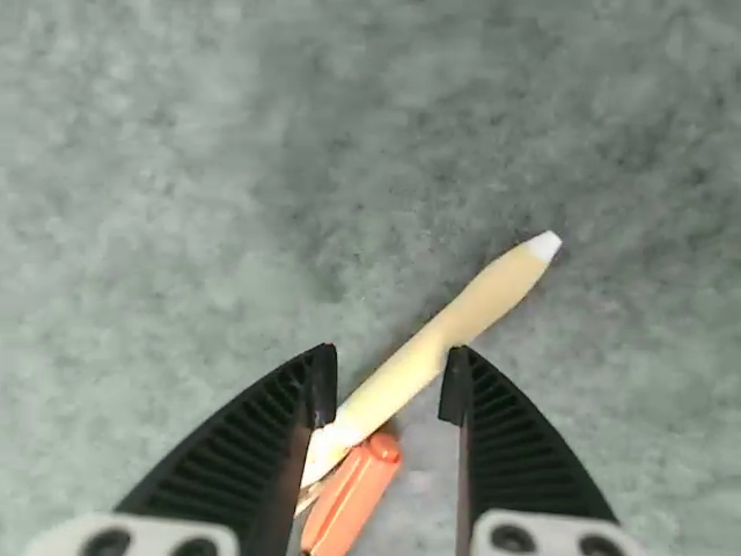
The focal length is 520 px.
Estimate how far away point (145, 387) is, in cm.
15.9
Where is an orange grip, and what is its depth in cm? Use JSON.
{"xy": [347, 492], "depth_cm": 14.6}
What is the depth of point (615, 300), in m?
0.127
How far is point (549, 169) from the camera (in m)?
0.122
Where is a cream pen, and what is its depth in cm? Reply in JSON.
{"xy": [464, 312], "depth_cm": 12.9}
